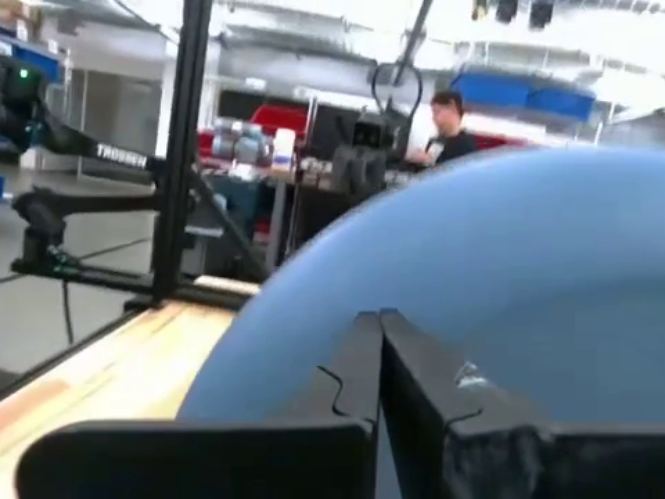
> distance camera the spot at pixel (x=304, y=58)
Tell me briefly.
About 4730 mm from the camera.
> State how much farther from the camera the spot at pixel (x=104, y=197) is than the medium blue plate at pixel (x=553, y=264). Tell me briefly.
Approximately 747 mm.
> What's the camera's distance to the spot at pixel (x=371, y=33)? Answer in a sentence.
I'd estimate 4649 mm.
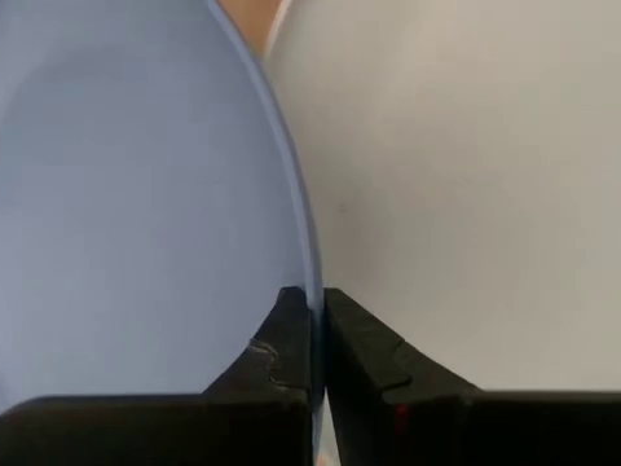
> distance camera the medium blue plate at pixel (x=102, y=221)
Tell me briefly.
About 146 mm from the camera.
> What's the camera's distance to the spot at pixel (x=525, y=326)? Answer in a sentence.
I'd estimate 157 mm.
